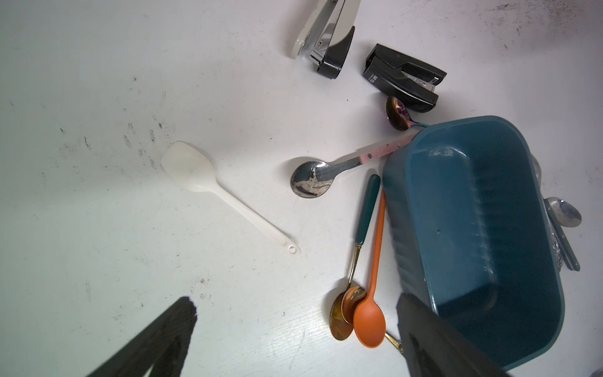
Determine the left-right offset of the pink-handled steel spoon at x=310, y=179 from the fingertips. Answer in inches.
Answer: 0.5 to the right
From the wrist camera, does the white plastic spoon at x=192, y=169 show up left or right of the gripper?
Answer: left
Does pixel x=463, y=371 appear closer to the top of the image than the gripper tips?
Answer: no
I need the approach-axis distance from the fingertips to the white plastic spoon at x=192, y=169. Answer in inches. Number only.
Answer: 6.2
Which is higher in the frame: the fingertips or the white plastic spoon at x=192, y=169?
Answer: the white plastic spoon at x=192, y=169
